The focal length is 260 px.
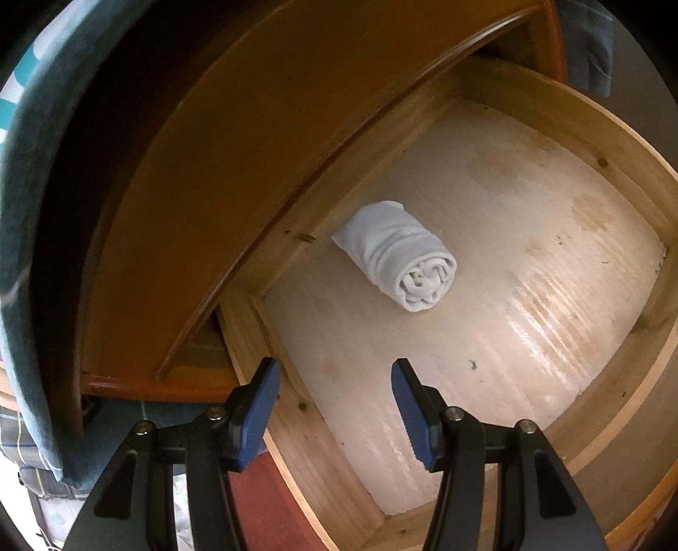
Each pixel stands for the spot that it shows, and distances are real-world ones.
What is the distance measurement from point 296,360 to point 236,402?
0.161 m

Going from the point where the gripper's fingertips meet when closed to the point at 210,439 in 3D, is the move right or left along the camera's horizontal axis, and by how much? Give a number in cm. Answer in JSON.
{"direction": "left", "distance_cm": 3.4}

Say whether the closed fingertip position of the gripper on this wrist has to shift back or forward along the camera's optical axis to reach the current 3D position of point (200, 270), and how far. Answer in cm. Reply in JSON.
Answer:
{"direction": "back", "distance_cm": 2.2}

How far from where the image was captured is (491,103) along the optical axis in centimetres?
17.8

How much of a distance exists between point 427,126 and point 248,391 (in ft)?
0.906

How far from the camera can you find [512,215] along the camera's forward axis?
0.158 m

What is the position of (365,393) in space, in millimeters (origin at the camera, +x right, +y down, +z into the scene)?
(24, 80, 192)

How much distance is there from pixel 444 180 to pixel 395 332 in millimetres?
137

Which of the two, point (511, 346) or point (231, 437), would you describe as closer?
point (231, 437)

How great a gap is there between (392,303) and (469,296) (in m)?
0.060

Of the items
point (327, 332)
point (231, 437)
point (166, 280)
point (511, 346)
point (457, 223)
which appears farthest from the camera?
point (327, 332)

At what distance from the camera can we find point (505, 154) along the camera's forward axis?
0.550 ft

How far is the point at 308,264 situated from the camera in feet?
0.844

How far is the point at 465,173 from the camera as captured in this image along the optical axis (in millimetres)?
187

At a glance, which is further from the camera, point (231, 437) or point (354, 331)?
point (354, 331)

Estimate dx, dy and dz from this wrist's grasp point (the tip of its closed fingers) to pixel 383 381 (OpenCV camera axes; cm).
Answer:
(3.7, 3.3, 5.6)

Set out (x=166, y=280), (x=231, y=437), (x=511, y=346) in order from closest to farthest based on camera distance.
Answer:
1. (x=231, y=437)
2. (x=166, y=280)
3. (x=511, y=346)

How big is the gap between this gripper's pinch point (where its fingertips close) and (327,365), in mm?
92

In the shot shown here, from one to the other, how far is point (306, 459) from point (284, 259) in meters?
0.195

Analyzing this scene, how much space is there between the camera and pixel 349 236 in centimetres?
19.1

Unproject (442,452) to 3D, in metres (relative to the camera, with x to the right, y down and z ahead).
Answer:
(0.029, 0.044, 0.057)

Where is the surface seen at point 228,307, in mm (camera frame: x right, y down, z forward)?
(-100, 15, 231)

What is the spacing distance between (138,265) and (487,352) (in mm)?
203

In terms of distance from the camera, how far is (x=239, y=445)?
0.060 meters

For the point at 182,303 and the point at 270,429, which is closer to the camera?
the point at 182,303

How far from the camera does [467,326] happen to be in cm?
16.3

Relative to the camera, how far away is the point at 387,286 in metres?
0.167
